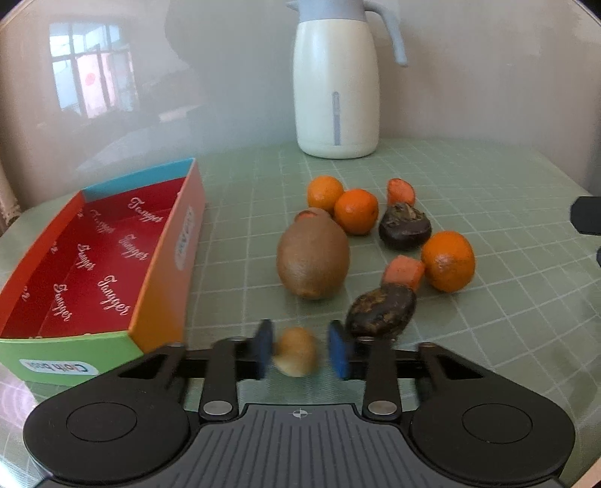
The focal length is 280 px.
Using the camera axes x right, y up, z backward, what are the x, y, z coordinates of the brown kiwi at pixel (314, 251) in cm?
(0.9, 0.5, -16.8)
